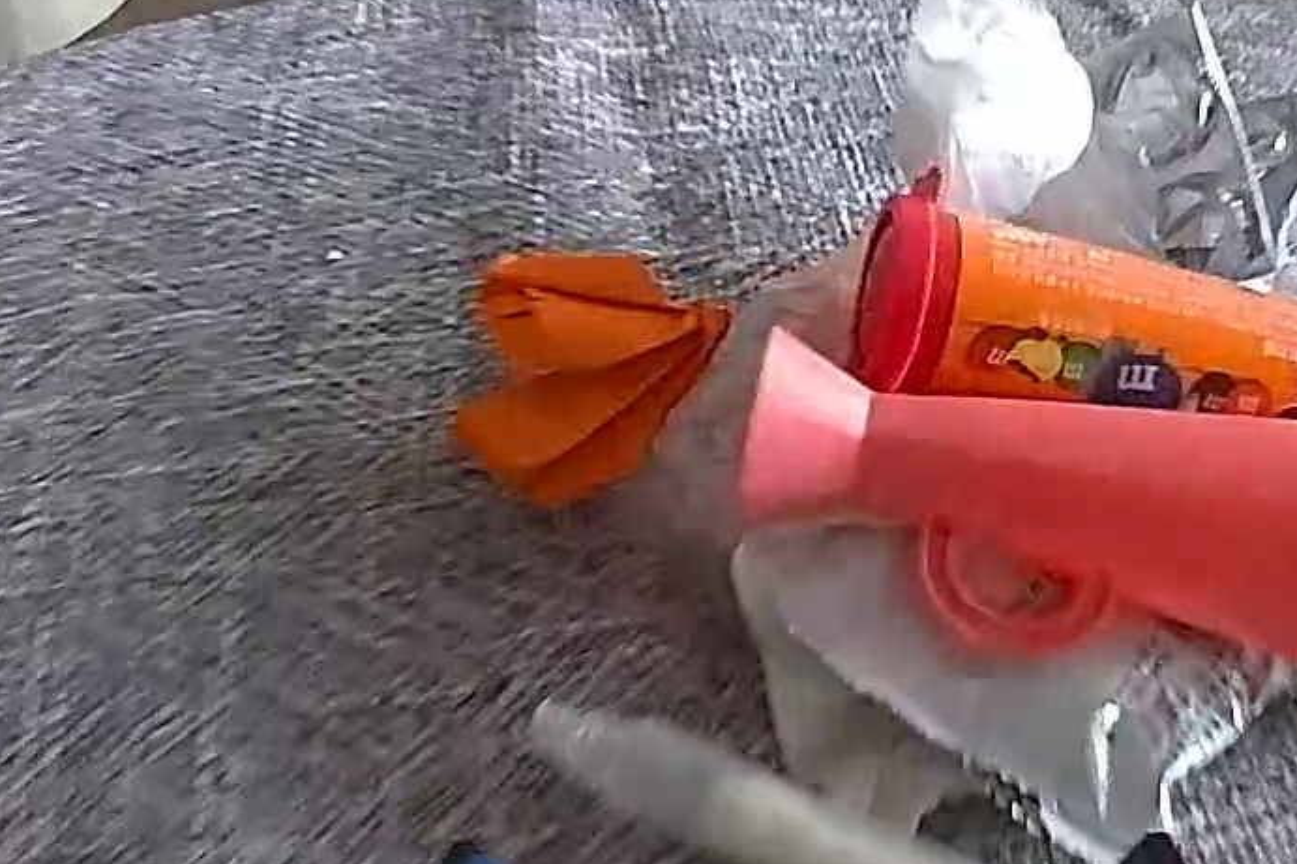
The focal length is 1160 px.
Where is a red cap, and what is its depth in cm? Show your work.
Position in the image: (915, 252)
Endpoints: (890, 390), (922, 198)
Size in pixels = √((922 − 890)² + (390 − 198)²) = 195 px
True size ≈ 2.8 cm
Distance = focal length × true size ÷ size in pixels = 1160 × 2.8 ÷ 195 = 16.7 cm
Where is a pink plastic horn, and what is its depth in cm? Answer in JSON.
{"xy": [1239, 531], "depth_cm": 14.9}
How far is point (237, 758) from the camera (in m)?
0.16
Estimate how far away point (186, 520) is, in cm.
18.6
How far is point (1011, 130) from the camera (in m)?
0.17
